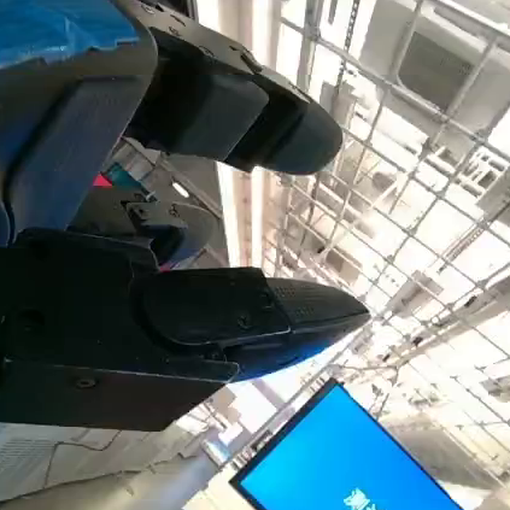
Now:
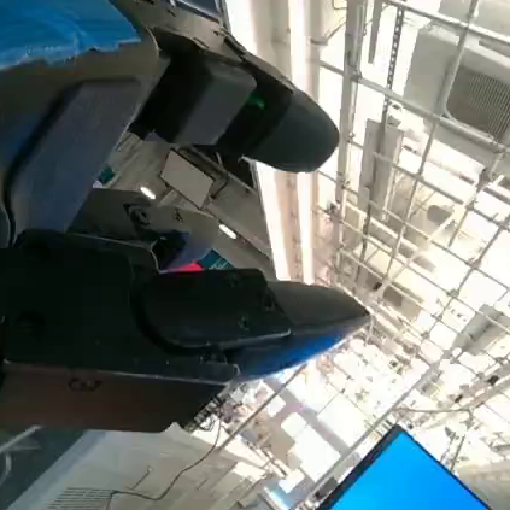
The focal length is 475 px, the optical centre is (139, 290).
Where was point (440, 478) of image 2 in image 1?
[368, 427]
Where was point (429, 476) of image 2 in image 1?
[358, 426]
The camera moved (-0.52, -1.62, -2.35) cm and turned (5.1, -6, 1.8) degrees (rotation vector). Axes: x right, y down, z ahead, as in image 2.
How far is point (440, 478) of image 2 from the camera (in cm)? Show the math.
Match in image 1: (368, 427)
Lens distortion: small
With the camera's turn undone = (368, 427) rotated by (-5.1, 6, -1.8) degrees = (447, 475)
Parallax in x = 447 - 440 = 7 px, too small to triangulate
Depth: about 101.0 cm
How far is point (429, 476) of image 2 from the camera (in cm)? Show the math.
Match in image 1: (358, 426)
Lens distortion: small
With the camera's turn undone = (358, 426) rotated by (-5.1, 6, -1.8) degrees = (435, 474)
Parallax in x = 435 - 429 = 6 px, too small to triangulate
Depth: about 101.5 cm
